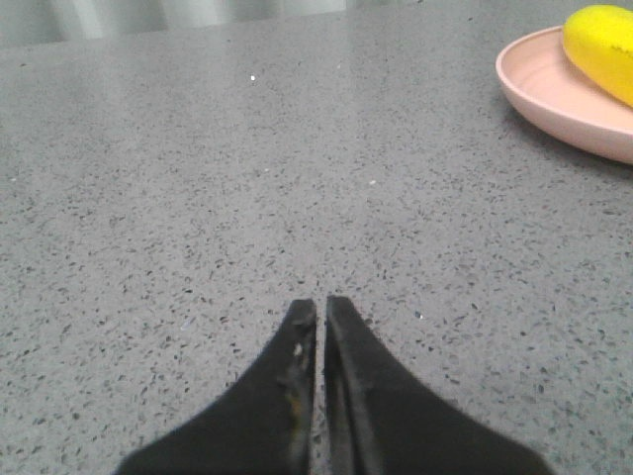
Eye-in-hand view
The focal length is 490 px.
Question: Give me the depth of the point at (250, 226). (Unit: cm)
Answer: Approx. 23.3 cm.

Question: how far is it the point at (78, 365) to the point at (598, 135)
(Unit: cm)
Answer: Approx. 23.4 cm.

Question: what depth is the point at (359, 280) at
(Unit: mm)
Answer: Approx. 193 mm.

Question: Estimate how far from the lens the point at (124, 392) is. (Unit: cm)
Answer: Approx. 16.2 cm.

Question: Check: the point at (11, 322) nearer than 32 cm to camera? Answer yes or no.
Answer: Yes.

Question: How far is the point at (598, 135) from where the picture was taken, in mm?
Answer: Approx. 222 mm.

